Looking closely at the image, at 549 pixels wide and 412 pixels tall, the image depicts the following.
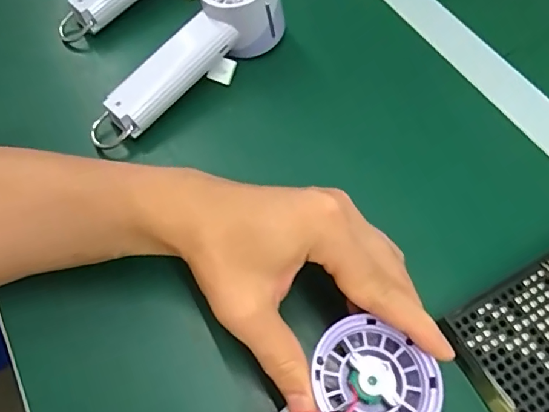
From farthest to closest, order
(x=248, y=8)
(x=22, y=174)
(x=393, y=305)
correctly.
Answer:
(x=248, y=8) > (x=22, y=174) > (x=393, y=305)

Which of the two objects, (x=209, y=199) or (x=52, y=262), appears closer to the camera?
(x=209, y=199)

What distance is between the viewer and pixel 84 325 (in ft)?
1.014

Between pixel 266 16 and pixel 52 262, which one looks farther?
pixel 266 16

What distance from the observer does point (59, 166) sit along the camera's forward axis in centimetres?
29.0

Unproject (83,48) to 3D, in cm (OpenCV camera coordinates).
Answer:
(-17.8, -14.6, 42.4)

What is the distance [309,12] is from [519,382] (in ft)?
1.396

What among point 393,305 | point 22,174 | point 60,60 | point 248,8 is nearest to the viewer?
point 393,305

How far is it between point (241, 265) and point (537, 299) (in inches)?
7.63

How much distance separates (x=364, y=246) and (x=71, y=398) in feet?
0.707

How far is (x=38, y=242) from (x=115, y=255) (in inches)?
1.84

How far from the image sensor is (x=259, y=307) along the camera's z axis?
0.759 ft

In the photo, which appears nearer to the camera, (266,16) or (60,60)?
(266,16)

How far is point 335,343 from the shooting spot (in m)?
0.262

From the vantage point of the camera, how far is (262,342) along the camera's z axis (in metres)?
0.238

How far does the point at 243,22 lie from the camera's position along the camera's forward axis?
370 millimetres

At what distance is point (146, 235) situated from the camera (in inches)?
10.39

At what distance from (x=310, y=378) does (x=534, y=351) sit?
14.3 cm

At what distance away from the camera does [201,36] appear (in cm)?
37.1

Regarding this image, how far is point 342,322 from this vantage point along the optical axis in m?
0.257

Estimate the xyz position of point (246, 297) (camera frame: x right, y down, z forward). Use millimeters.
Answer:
(-14, 43, 231)

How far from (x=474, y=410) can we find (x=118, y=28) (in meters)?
0.416

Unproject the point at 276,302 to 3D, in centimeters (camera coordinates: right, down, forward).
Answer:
(0.1, 4.8, 24.3)
